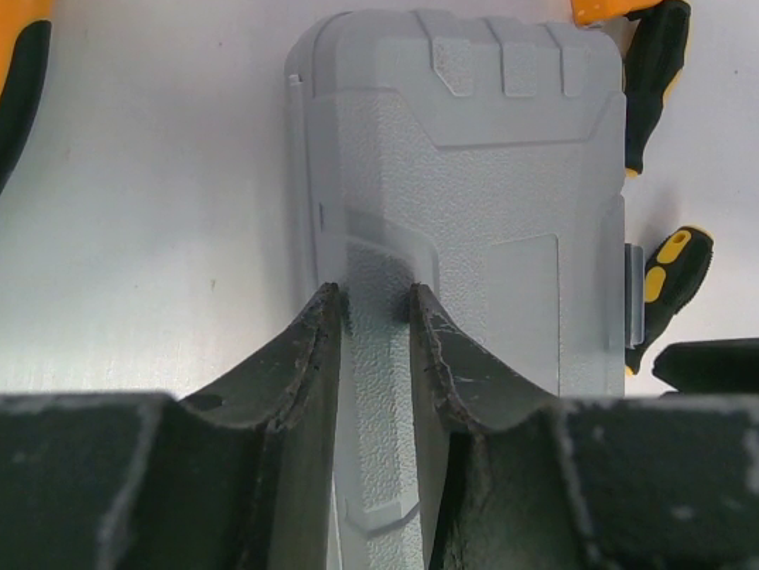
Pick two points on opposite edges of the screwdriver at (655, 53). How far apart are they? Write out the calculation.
Physical span ≈ 6.5 cm
Edges: (645, 146), (661, 1)
Apparent span = √((661 - 645)² + (146 - 1)²) = 146 px
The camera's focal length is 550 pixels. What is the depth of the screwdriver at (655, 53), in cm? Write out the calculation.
Depth = focal length · physical span / apparent span = 550 · 6.5 / 146 = 24.5 cm
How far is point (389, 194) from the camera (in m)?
0.146
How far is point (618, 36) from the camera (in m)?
0.258
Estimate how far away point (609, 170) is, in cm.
19.1
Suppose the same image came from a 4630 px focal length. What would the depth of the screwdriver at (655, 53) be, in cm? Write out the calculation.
Depth = focal length · physical span / apparent span = 4630 · 6.5 / 146 = 206.1 cm
